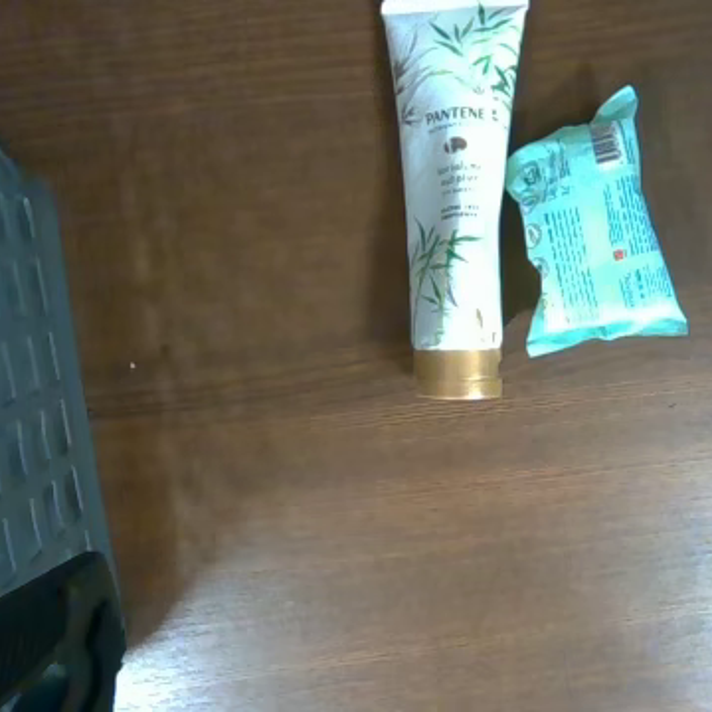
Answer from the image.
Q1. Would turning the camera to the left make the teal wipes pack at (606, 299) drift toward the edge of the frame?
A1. yes

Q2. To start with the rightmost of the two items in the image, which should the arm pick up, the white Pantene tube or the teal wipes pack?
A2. the teal wipes pack

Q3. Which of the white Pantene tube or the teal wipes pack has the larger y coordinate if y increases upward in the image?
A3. the white Pantene tube

